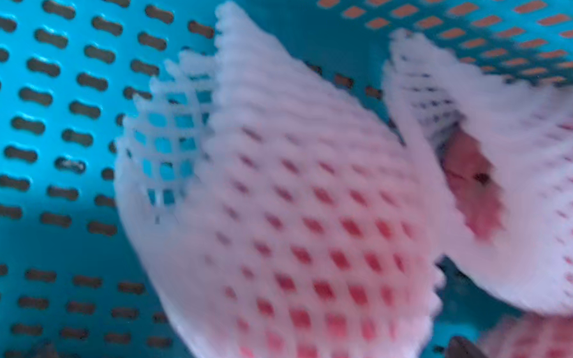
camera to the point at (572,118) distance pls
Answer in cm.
13.9
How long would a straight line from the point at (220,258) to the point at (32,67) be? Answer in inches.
3.5
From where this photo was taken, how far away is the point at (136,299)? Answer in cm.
15.8
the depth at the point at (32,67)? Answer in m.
0.128
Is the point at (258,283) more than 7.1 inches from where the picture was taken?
no
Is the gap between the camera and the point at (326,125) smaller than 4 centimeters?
no
